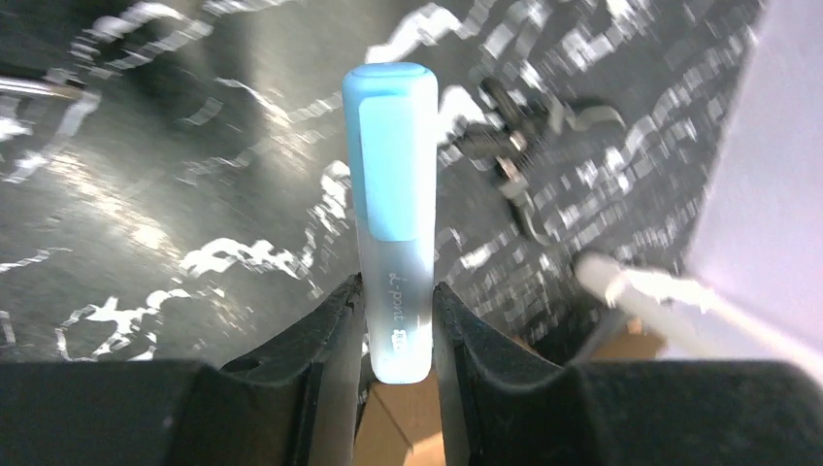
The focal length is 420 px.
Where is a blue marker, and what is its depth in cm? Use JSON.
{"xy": [389, 89], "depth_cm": 9.4}
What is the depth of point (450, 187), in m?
0.273
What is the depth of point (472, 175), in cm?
27.9
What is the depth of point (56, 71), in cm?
14.0
